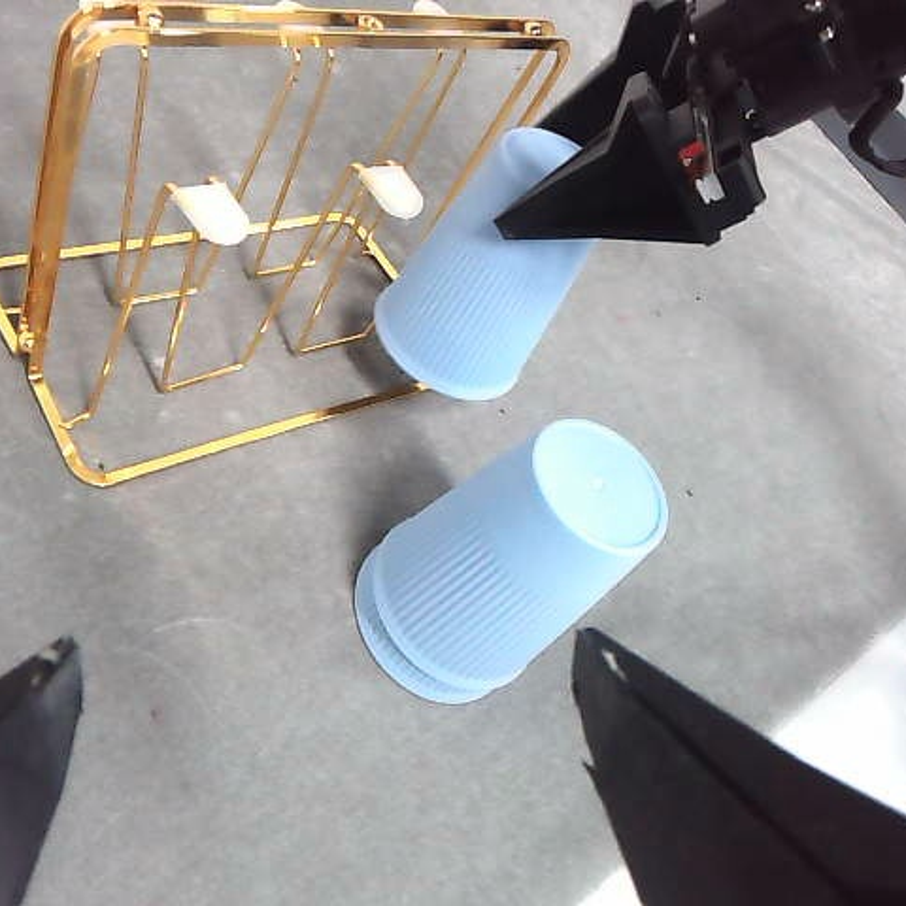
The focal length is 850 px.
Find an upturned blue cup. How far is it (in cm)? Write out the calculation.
Position in the image: (476, 312)
Edge pixels: (440, 219), (558, 309)
Apparent span = √((558 − 440)² + (309 − 219)²) = 148 px
True span ≈ 6.8 cm
Depth = focal length × true span / apparent span = 850 × 6.8 / 148 = 39.1 cm
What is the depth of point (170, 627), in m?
0.352
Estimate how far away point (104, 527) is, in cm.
36.4
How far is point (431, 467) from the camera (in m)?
0.451
